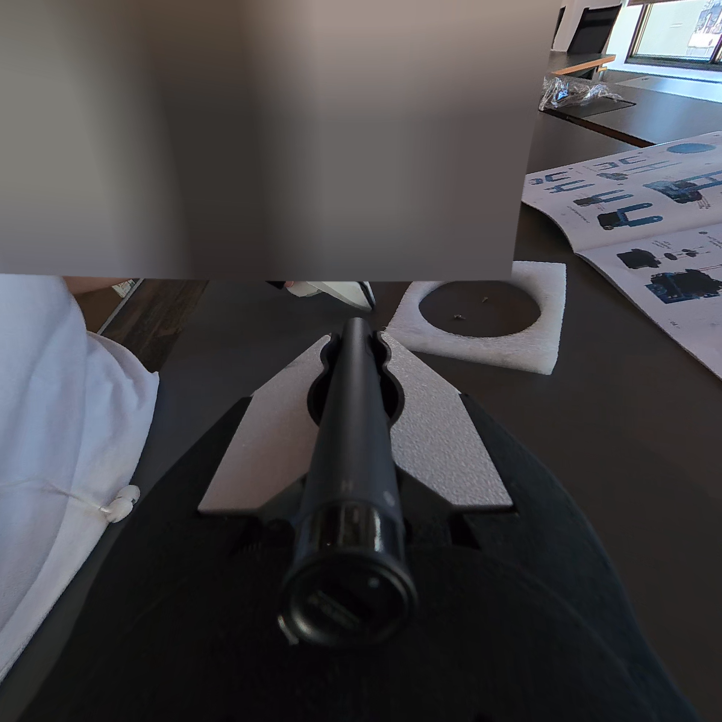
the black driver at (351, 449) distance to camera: 5.1 cm.
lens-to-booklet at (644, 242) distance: 26.5 cm.
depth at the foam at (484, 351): 20.6 cm.
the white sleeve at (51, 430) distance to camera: 17.5 cm.
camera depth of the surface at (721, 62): 289.5 cm.
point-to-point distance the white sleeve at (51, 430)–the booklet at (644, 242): 45.9 cm.
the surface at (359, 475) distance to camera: 4.6 cm.
